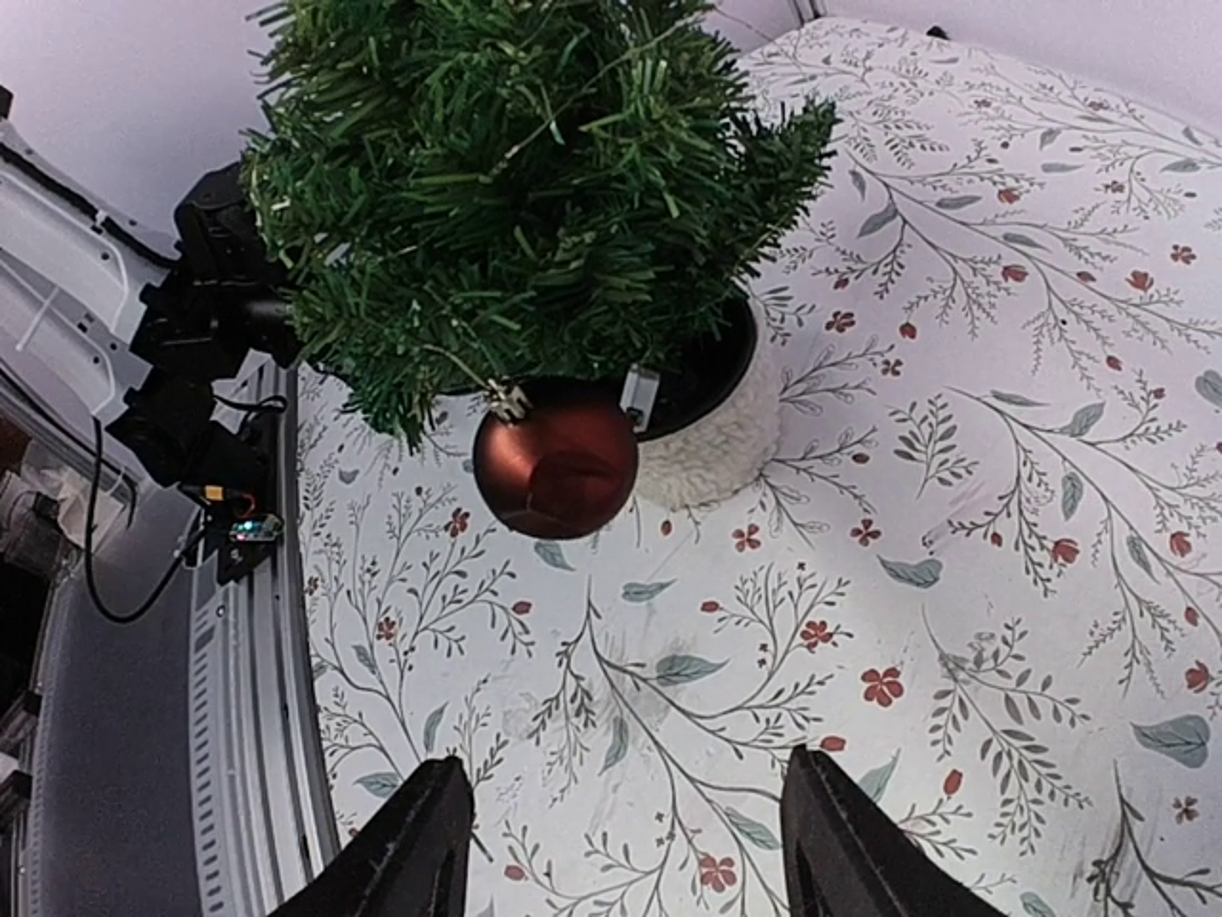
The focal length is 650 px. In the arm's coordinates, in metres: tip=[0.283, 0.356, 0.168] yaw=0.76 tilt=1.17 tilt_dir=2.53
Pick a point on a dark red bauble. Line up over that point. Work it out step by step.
Dark red bauble: at (558, 469)
Where the gripper would land: (802, 841)
Offset right in the image: about -0.028 m
Offset up in the image: about 0.090 m
Image right, in the arm's axes = (cos(yaw), sin(yaw)) = (cos(0.76), sin(0.76)) = (0.725, 0.689)
Image up, in the arm's axes = (-sin(yaw), cos(yaw)) = (-0.689, 0.725)
Move = offset right * image right + offset up * image up = -0.028 * (0.725, 0.689) + 0.090 * (-0.689, 0.725) = (-0.082, 0.046) m
Goal = tip + move = (0.283, 0.356) + (-0.082, 0.046) = (0.201, 0.402) m
Length of the move = sqrt((-0.082)^2 + 0.046^2) = 0.094 m
Lined up before the move (within 0.02 m)? 0.094 >= 0.02, so no
